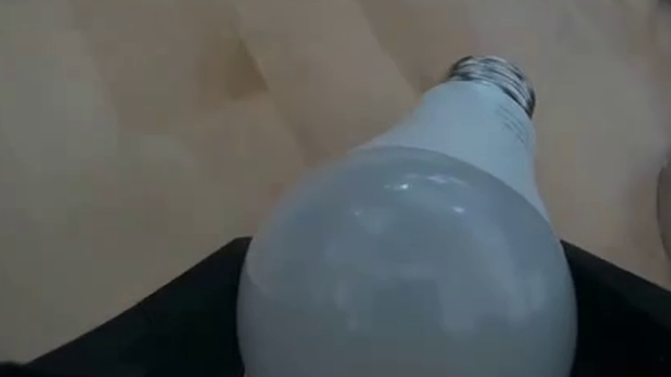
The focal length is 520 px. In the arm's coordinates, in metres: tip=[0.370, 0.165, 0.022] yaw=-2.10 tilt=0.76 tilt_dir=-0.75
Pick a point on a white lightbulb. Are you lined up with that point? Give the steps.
White lightbulb: pixel (403, 298)
Where the gripper would land if it went straight down: (399, 253)
Offset right in the image ≈ -0.010 m
Offset up in the image ≈ -0.014 m
Image right, in the arm's axes = (cos(yaw), sin(yaw)) = (cos(-2.10), sin(-2.10)) = (-0.505, -0.863)
Image up, in the arm's axes = (-sin(yaw), cos(yaw)) = (0.863, -0.505)
Move = offset right × image right + offset up × image up = -0.010 × (-0.505, -0.863) + (-0.014) × (0.863, -0.505) = (-0.007, 0.016) m
Goal = tip + move = (0.370, 0.165) + (-0.007, 0.016) = (0.363, 0.181) m
Length of the move = √((-0.007)² + 0.016²) = 0.017 m
Lined up (within 0.02 m)? 0.017 < 0.02, so yes
